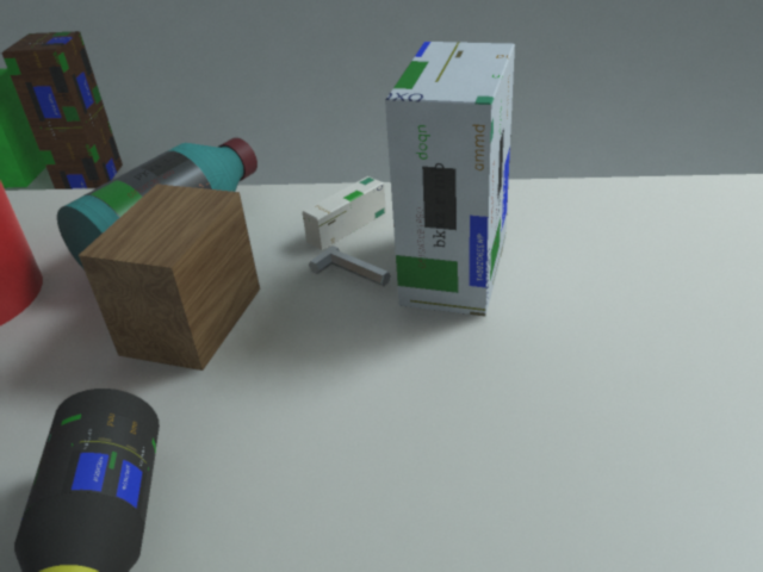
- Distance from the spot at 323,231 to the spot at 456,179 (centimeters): 13.4cm
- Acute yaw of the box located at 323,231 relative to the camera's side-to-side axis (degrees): 45°
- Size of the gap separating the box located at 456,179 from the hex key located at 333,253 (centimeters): 1.1cm
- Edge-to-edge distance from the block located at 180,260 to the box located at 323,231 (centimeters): 5.3cm
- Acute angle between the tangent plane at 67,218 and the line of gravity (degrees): 0°
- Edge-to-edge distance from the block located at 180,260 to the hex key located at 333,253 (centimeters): 3.4cm
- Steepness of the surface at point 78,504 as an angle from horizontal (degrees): 15°
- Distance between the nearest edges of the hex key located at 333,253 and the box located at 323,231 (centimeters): 0.8cm
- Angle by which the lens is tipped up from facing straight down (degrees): 53°
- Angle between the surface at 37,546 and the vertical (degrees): 52°
